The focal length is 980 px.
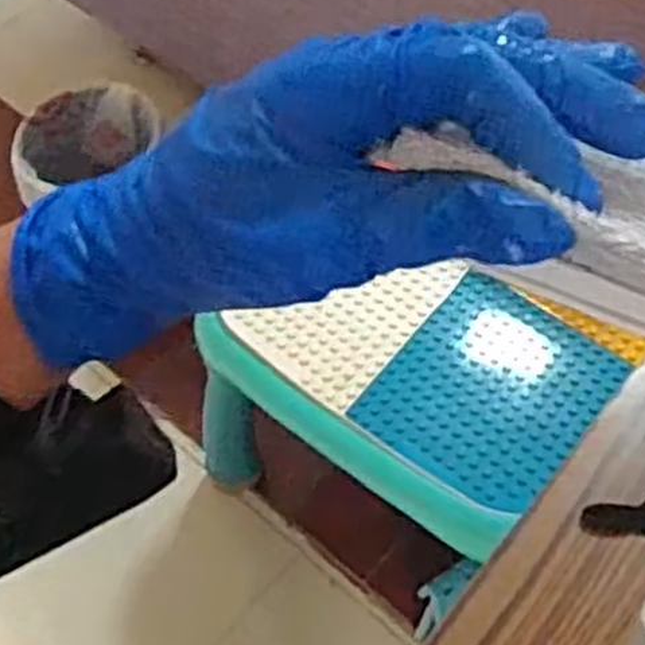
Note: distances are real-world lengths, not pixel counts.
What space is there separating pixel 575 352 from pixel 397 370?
0.628 feet

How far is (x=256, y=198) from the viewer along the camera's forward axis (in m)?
0.245

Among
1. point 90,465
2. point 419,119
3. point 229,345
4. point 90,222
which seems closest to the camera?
point 419,119

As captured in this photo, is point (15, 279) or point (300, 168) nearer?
point (300, 168)

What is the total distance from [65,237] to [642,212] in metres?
0.155

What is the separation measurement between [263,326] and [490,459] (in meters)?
0.288

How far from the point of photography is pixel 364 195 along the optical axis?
24.3cm

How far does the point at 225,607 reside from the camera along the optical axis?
1.397 metres

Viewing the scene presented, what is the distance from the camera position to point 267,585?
4.623ft

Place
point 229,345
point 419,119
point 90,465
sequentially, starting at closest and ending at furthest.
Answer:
point 419,119, point 90,465, point 229,345

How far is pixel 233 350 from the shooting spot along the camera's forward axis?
1087mm

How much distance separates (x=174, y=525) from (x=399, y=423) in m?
0.543

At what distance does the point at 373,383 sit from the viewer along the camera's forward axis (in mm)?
1036

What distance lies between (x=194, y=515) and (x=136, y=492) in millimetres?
1157

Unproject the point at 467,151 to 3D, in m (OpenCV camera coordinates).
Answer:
(0.035, -0.041, 0.233)

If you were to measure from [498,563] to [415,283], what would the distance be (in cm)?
47.8

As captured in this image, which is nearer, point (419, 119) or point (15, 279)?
point (419, 119)

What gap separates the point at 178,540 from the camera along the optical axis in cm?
143.1

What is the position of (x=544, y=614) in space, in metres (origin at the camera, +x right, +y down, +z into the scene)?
(0.149, 0.195, 0.679)

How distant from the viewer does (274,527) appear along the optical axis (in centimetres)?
145.6

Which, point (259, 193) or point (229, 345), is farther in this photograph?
point (229, 345)

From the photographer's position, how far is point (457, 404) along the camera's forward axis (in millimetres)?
1028

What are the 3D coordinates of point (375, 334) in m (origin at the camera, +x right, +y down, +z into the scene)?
(0.059, 0.012, 1.099)
